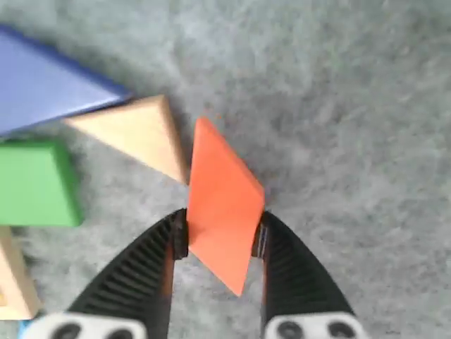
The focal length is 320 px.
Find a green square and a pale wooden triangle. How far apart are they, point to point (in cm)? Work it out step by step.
Green square: at (35, 183), depth ≈ 12.4 cm
Pale wooden triangle: at (137, 134), depth ≈ 11.3 cm
Difference across the image ≈ 4.6 cm
Depth difference = 12.4 - 11.3 = 1.1 cm
Straight-line distance = sqrt(difference across the image^2 + depth difference^2) = sqrt(4.6^2 + 1.1^2) = 4.7 cm
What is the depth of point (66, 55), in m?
0.109
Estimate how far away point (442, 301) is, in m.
0.151
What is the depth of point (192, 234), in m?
0.118
